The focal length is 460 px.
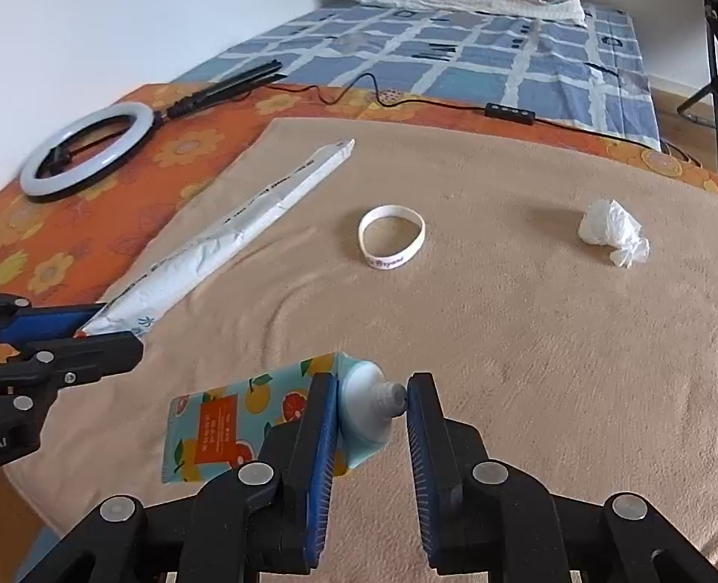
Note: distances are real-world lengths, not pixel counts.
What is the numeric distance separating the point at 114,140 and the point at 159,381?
0.488 meters

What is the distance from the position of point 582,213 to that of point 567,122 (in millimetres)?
253

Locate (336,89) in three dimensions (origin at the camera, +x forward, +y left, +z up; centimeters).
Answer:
(63.5, 3.5, 30.0)

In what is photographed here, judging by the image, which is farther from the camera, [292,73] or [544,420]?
[292,73]

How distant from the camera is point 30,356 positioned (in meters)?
0.146

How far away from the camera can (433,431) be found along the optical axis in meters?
0.092

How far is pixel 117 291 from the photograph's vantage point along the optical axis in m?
0.374

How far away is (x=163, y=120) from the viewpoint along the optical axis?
2.063ft

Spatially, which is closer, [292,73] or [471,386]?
[471,386]

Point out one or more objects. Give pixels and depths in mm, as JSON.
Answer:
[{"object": "beige blanket", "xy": [606, 369], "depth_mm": 276}]

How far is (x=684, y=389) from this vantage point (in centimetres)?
25.6

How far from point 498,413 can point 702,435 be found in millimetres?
148

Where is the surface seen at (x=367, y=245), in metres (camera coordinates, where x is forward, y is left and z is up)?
(0.379, -0.007, 0.039)

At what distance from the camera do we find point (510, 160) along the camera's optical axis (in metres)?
0.440

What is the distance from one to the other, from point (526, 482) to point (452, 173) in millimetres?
399

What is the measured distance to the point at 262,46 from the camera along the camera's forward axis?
95.4 cm

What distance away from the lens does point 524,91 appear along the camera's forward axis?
0.646 metres

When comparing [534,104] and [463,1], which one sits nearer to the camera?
[534,104]
